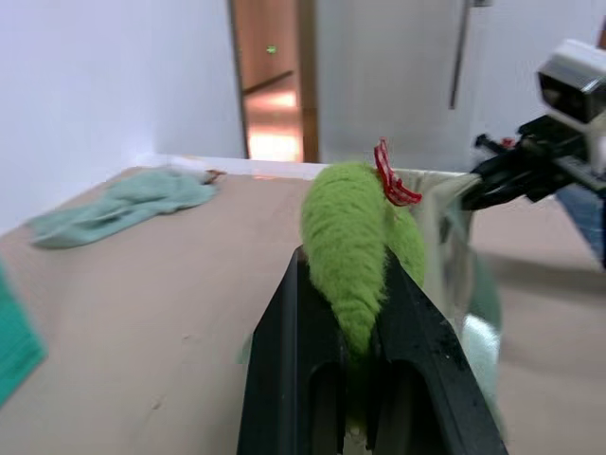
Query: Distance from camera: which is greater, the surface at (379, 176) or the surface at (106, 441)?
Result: The surface at (106, 441)
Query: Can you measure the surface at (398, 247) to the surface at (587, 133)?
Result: 25.6 centimeters
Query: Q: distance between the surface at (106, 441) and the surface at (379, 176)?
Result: 28.2 centimeters
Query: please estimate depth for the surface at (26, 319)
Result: 30.0 centimeters
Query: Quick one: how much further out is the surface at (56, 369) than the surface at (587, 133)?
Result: 5.1 centimeters
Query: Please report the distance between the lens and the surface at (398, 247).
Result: 9.9 centimeters
